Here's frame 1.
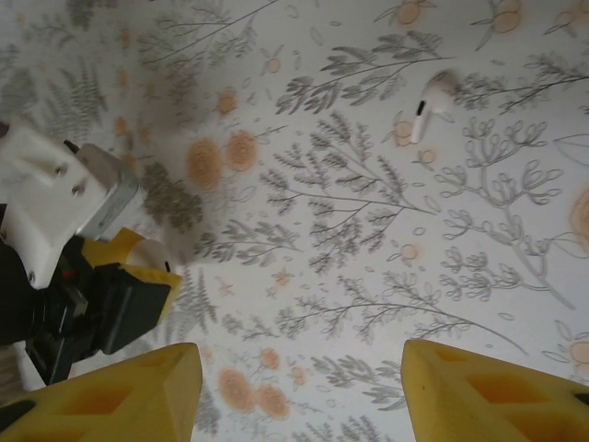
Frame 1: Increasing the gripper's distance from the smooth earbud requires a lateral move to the left.
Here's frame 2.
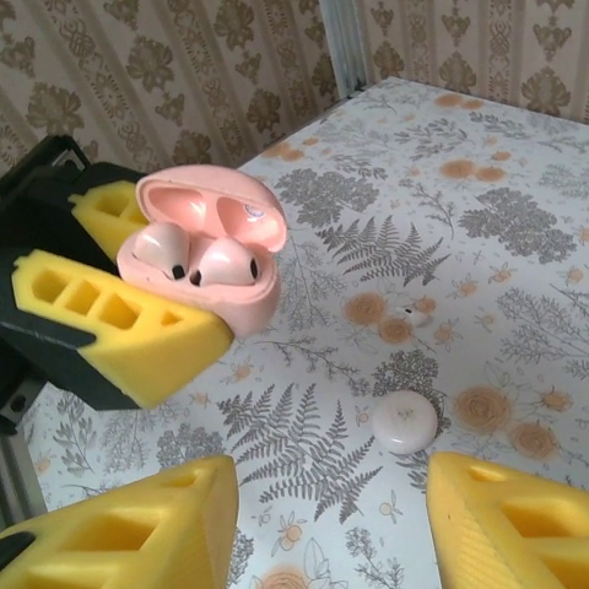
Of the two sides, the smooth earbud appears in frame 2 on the left.
